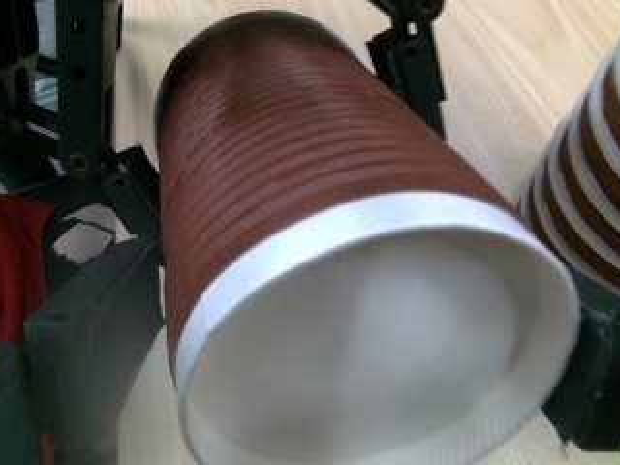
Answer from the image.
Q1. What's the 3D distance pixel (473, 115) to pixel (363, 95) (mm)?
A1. Approximately 157 millimetres.

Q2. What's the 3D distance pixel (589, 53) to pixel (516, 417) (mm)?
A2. Approximately 230 millimetres.

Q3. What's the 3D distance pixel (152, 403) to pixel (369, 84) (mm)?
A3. Approximately 153 millimetres.

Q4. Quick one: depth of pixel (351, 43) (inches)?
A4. Approximately 10.0 inches.

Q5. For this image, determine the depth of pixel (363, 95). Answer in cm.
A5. Approximately 8.7 centimetres.

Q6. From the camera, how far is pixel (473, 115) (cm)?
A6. Approximately 22.3 centimetres.

